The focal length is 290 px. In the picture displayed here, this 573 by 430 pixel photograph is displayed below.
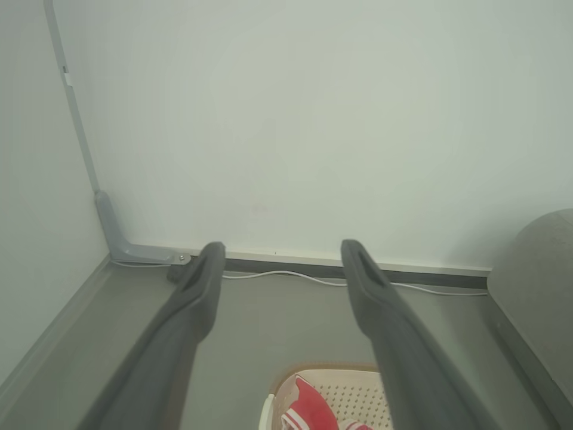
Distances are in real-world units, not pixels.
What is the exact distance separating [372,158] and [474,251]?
16.70 inches

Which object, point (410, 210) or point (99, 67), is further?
point (410, 210)

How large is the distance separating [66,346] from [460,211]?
982 mm

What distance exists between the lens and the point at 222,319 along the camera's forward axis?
70.5cm

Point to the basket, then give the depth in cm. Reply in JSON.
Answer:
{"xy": [348, 388], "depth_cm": 46.1}

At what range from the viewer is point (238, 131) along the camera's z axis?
25.84 inches

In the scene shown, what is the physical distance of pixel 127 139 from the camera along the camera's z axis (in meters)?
0.674

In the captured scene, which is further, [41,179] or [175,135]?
[175,135]

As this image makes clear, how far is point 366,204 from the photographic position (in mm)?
738

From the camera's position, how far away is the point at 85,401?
506mm

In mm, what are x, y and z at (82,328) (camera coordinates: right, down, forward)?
(-474, 265, 658)

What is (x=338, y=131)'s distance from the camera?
64.6 centimetres

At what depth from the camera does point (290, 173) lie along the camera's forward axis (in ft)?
2.307

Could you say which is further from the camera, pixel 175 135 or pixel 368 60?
pixel 175 135

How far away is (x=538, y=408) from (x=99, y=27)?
45.48 inches

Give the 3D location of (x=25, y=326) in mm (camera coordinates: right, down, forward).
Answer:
(-487, 207, 518)

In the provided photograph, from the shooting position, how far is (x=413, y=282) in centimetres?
85.1

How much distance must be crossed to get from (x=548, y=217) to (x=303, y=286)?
58.2 centimetres
